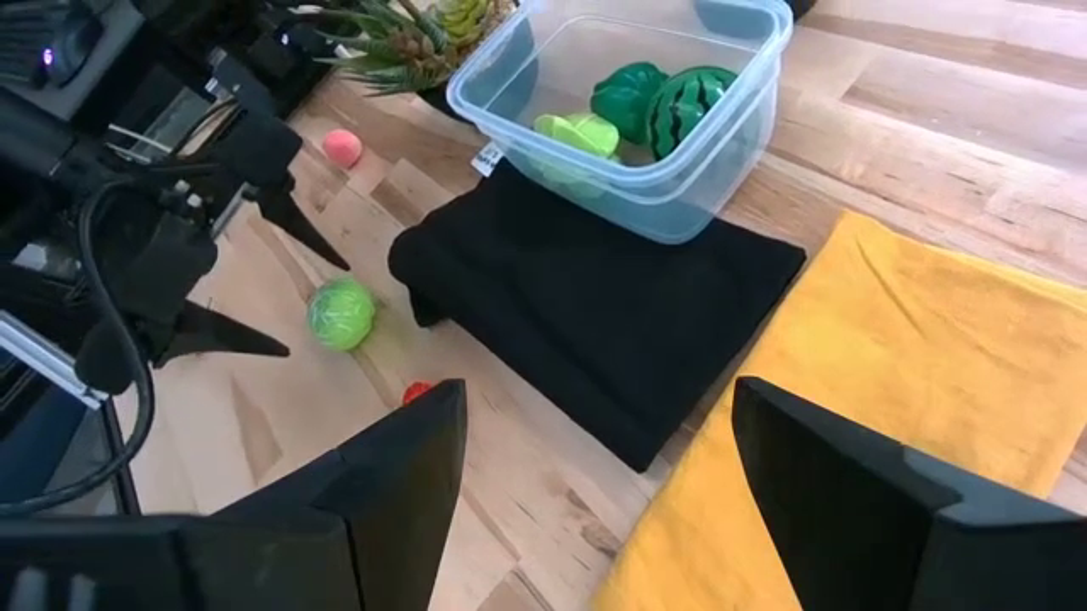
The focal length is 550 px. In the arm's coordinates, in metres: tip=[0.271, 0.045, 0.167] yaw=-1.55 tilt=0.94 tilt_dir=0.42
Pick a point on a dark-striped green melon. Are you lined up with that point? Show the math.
Dark-striped green melon: at (688, 94)
Going straight down, the gripper lands at: (764, 509)
Gap right in the image ≈ 0.006 m (measured parallel to the ground, though from here the point appears left of the landing spot)
Gap up in the image ≈ 0.198 m
Image right, in the arm's axes = (cos(yaw), sin(yaw)) = (cos(-1.55), sin(-1.55)) = (0.021, -1.000)
Image up, in the arm's axes = (-sin(yaw), cos(yaw)) = (1.000, 0.021)
Move = gap right · image right + gap up · image up = 0.006 · (0.021, -1.000) + 0.198 · (1.000, 0.021) = (0.198, -0.002) m
Goal = tip + move = (0.271, 0.045) + (0.198, -0.002) = (0.469, 0.043) m
Distance to move = √(0.198² + (-0.002)²) = 0.198 m
Lined up (within 0.02 m)? 0.198 ≥ 0.02, so no
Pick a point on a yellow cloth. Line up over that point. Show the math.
Yellow cloth: at (923, 338)
Going straight down, the gripper lands at: (764, 509)
Gap right in the image ≈ 0.080 m
Gap up in the image ≈ 0.066 m
Image right, in the arm's axes = (cos(yaw), sin(yaw)) = (cos(-1.55), sin(-1.55)) = (0.021, -1.000)
Image up, in the arm's axes = (-sin(yaw), cos(yaw)) = (1.000, 0.021)
Move = gap right · image right + gap up · image up = 0.080 · (0.021, -1.000) + 0.066 · (1.000, 0.021) = (0.068, -0.079) m
Goal = tip + move = (0.271, 0.045) + (0.068, -0.079) = (0.339, -0.034) m
Distance to move = √(0.068² + (-0.079)²) = 0.104 m
Lined up to begin with (within 0.02 m)? 0.104 ≥ 0.02, so no
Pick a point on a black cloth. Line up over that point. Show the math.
Black cloth: at (617, 314)
Going straight down, the gripper lands at: (764, 509)
Gap right in the image ≈ -0.060 m
Gap up in the image ≈ 0.106 m
Image right, in the arm's axes = (cos(yaw), sin(yaw)) = (cos(-1.55), sin(-1.55)) = (0.021, -1.000)
Image up, in the arm's axes = (-sin(yaw), cos(yaw)) = (1.000, 0.021)
Move = gap right · image right + gap up · image up = -0.060 · (0.021, -1.000) + 0.106 · (1.000, 0.021) = (0.105, 0.062) m
Goal = tip + move = (0.271, 0.045) + (0.105, 0.062) = (0.376, 0.107) m
Distance to move = √(0.105² + 0.062²) = 0.122 m
Lined up to begin with (within 0.02 m)? 0.122 ≥ 0.02, so no
